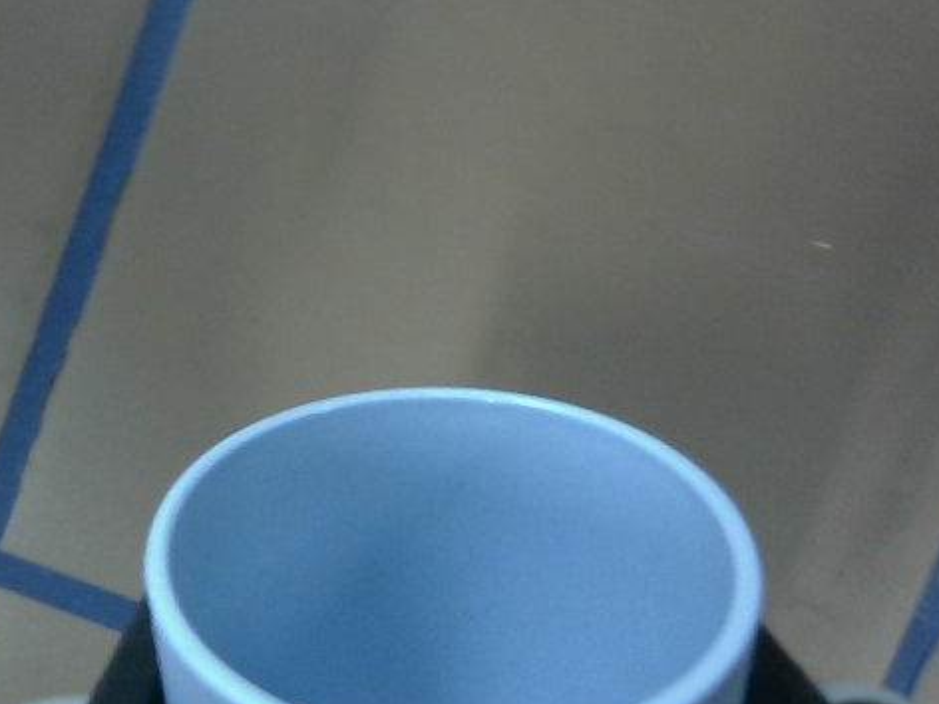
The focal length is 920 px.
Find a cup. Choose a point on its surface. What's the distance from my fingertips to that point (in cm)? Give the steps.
Where the fingertips would meet: at (431, 614), depth ≈ 16.0 cm
Cup: at (408, 571), depth ≈ 15.5 cm
Forward = object depth - fingertip depth = 15.5 - 16.0 = -0.5 cm
Right of the fingertips ≈ -0.4 cm
Down from the fingertips ≈ -0.9 cm
Total distance = sqrt(forward^2 + right^2 + down^2) = sqrt((-0.5)^2 + (-0.4)^2 + (-0.9)^2) = 1.1 cm
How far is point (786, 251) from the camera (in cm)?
23.7
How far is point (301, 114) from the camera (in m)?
0.237
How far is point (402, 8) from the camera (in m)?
0.234
